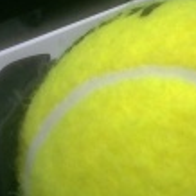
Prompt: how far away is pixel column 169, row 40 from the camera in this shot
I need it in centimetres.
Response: 5.4

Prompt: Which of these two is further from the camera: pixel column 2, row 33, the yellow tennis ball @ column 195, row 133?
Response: pixel column 2, row 33

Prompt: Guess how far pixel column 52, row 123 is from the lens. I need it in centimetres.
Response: 5.8

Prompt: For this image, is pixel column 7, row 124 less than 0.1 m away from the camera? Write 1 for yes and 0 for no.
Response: 1

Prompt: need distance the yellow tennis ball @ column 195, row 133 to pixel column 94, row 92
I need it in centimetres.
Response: 1.5

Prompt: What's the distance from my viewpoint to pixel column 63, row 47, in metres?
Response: 0.242

